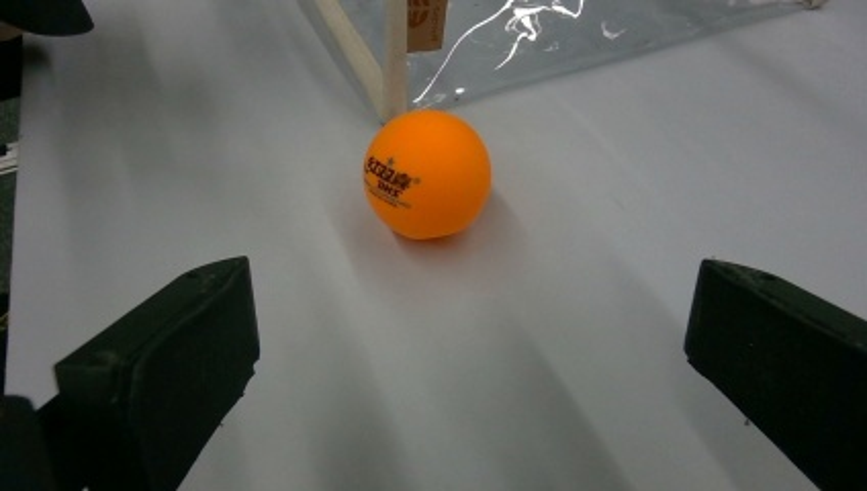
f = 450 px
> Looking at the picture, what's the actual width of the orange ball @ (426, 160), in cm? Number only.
3.7
